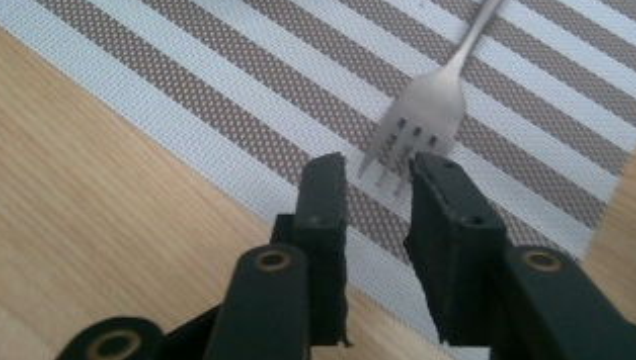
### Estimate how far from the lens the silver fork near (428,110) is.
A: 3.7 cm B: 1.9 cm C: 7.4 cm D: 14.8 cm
D

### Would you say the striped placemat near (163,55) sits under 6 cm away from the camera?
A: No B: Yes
A

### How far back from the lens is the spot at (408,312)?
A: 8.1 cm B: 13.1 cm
B

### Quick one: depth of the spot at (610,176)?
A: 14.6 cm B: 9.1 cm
A

